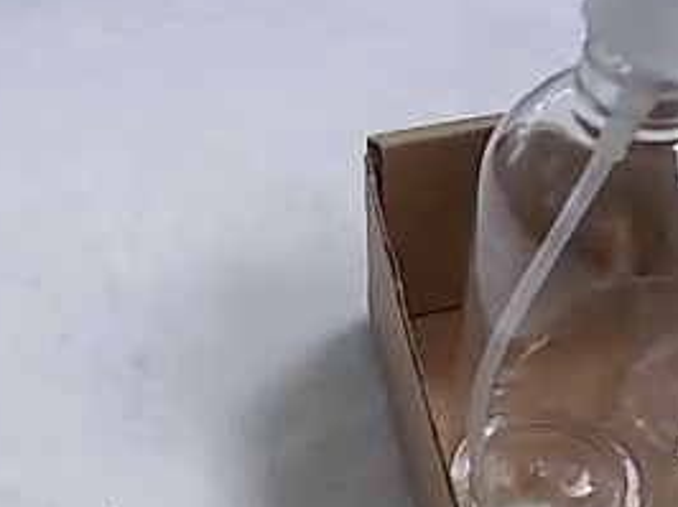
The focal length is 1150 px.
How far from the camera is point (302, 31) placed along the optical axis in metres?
0.35

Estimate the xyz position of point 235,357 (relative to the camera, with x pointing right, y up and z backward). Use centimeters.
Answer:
(-2.4, -2.4, -26.3)

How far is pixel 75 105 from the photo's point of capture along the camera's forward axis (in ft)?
1.09

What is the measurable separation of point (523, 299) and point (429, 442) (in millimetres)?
30

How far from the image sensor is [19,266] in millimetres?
286

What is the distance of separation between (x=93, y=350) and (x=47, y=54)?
0.404ft

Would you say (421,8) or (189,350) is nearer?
(189,350)

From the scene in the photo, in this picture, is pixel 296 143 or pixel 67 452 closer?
pixel 67 452

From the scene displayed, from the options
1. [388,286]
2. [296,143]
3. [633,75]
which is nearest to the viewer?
[633,75]

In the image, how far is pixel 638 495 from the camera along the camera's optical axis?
0.758 ft

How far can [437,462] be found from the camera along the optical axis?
19.6 cm

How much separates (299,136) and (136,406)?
0.10 m

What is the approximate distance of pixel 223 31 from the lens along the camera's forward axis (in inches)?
14.02

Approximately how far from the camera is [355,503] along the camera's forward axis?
0.23m

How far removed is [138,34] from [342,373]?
149 millimetres

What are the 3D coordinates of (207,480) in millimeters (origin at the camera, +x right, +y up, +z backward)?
(-27, -48, -238)

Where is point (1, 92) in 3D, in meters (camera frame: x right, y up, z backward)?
(-0.100, 0.048, -0.338)

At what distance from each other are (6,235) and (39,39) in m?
0.09

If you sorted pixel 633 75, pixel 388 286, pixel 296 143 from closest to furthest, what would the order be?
pixel 633 75 → pixel 388 286 → pixel 296 143

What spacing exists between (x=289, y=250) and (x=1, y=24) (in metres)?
0.14

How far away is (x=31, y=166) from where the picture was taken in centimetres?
31.3

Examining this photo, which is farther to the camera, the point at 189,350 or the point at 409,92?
the point at 409,92

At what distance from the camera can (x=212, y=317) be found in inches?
10.73
